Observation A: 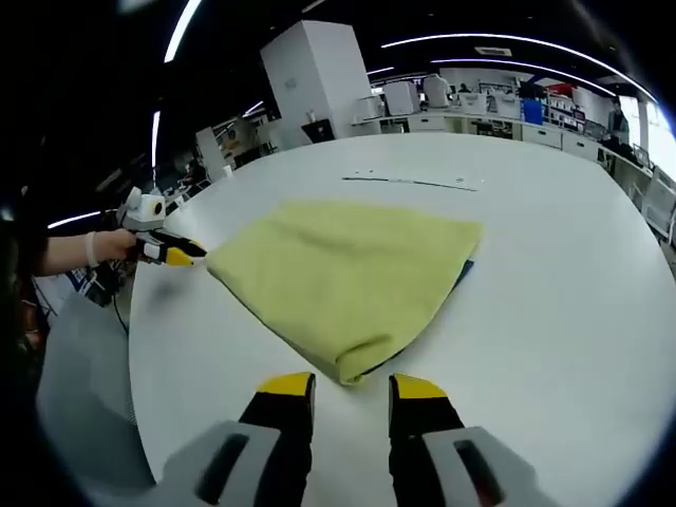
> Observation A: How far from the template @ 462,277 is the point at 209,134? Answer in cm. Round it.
666
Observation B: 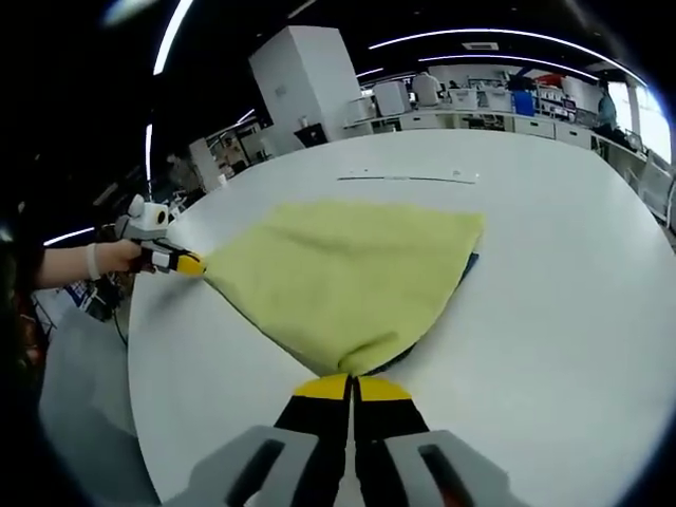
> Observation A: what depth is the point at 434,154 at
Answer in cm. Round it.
49
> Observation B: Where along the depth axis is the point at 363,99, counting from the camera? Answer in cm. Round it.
199
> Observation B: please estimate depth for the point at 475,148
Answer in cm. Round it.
43
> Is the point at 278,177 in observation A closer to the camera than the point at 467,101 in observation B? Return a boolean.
true
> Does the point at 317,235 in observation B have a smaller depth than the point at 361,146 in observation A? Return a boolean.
true
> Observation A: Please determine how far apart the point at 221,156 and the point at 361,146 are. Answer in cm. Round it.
589
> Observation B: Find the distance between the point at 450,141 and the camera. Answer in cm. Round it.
54
